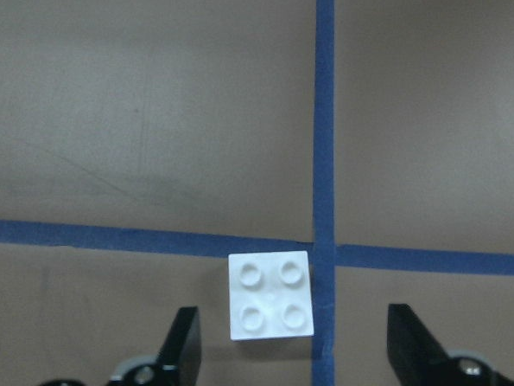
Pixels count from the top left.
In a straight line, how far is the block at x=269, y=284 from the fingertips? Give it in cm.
1.8 centimetres
